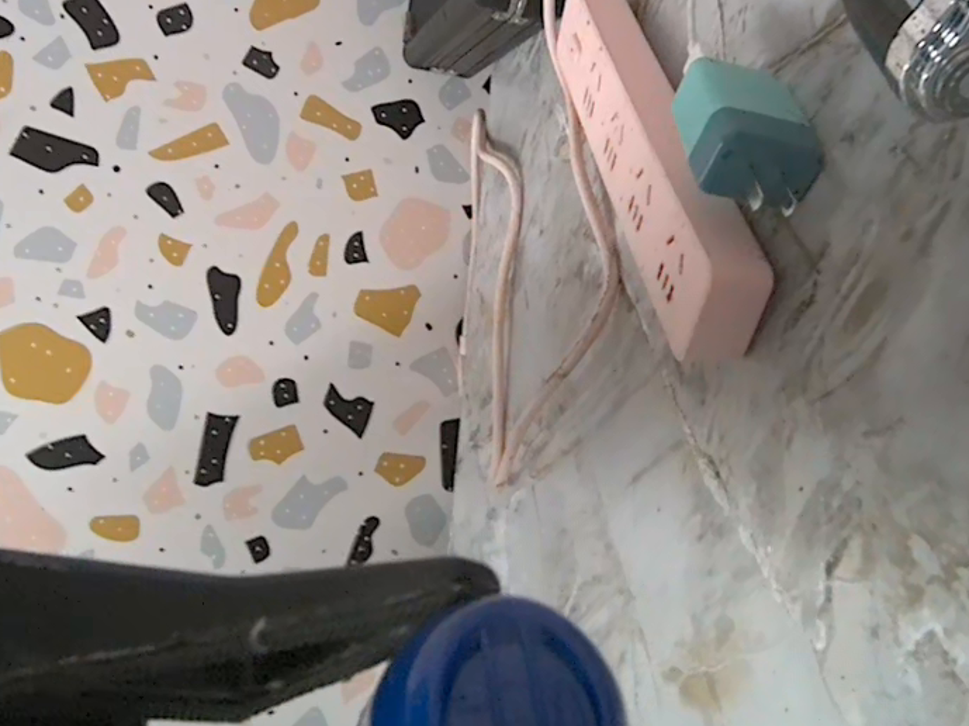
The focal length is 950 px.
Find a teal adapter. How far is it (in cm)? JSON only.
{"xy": [746, 142], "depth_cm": 31.7}
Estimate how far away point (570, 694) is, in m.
0.11
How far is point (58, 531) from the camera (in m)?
0.70
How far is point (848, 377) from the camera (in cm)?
30.5
